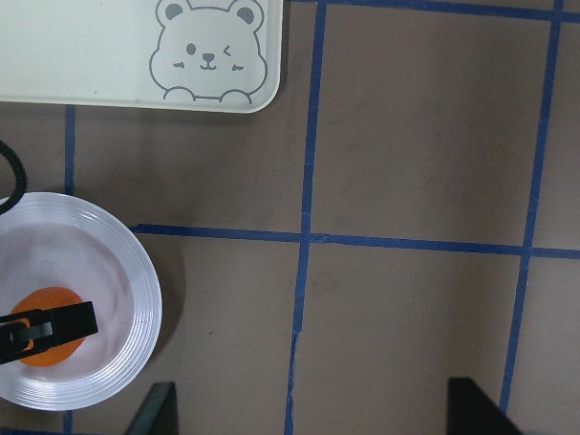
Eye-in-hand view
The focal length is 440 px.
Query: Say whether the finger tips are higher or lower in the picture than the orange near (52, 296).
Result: lower
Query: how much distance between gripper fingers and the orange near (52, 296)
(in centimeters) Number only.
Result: 35.5
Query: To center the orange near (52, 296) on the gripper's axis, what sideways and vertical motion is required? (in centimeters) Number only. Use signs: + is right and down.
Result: -23.0, 3.8
